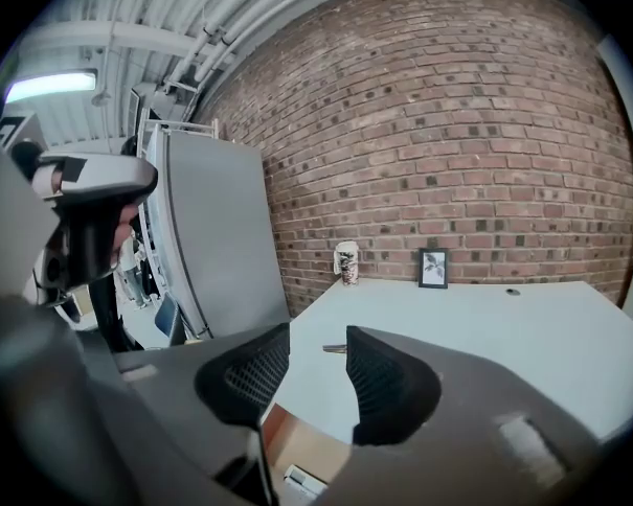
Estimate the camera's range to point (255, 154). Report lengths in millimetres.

Estimated at 727 mm.

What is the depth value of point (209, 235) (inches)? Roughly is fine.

About 22 in.

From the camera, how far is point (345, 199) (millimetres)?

That's 657 mm.

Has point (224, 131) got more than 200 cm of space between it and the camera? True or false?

false

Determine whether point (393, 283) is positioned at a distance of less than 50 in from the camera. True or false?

true

